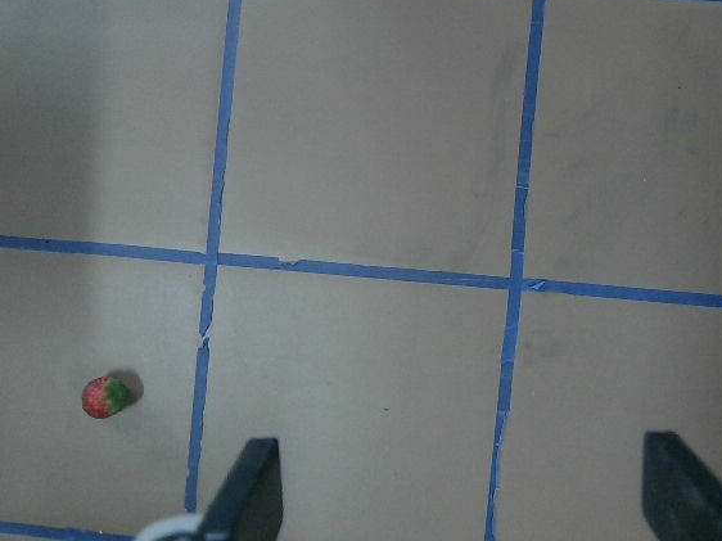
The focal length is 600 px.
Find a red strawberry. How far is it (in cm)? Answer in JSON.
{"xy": [107, 396], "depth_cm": 45.8}
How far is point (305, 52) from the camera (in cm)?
47.6
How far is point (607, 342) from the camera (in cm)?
46.9
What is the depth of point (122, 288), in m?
0.483
